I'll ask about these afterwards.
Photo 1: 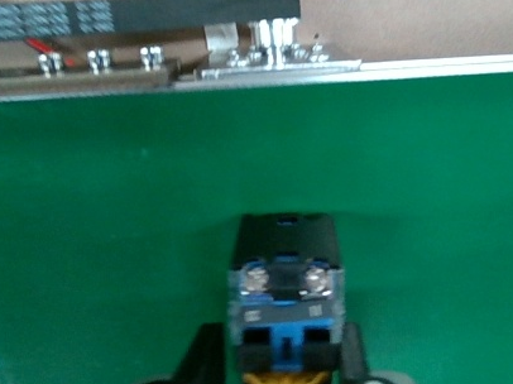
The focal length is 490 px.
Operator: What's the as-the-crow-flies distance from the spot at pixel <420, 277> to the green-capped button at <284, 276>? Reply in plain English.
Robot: About 2.3in, straight-line.
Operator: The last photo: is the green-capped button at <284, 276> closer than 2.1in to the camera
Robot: No.
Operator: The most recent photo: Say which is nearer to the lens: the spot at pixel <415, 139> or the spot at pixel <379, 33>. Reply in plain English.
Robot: The spot at pixel <415, 139>, it seems.
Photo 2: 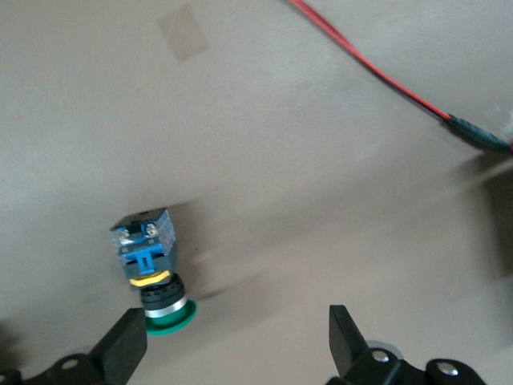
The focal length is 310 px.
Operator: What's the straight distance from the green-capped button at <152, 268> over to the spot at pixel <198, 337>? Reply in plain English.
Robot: Just about 3.3in.
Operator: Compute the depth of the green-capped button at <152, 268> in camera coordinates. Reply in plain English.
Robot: It's about 7.6in away.
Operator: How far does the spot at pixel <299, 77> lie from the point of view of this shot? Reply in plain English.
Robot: 8.5in.
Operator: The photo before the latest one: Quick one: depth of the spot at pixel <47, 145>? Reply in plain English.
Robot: 5.9in, roughly.
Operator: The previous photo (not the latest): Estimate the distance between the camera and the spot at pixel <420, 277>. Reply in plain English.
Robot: Estimated at 6.5in.
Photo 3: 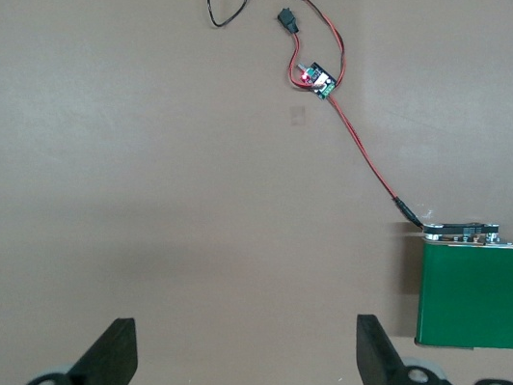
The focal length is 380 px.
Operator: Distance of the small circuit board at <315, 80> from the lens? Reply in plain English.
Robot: It's 22.1in away.
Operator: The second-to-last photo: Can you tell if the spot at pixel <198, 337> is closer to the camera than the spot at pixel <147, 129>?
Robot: No.
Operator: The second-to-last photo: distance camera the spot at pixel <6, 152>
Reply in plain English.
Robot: 7.8in or so.
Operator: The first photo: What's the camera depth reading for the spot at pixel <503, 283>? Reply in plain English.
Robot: Close to 6.6in.
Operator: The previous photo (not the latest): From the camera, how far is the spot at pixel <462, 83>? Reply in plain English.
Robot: The spot at pixel <462, 83> sits about 9.2in away.
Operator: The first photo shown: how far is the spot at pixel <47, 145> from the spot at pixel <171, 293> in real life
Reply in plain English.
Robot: Straight line: 2.4in.
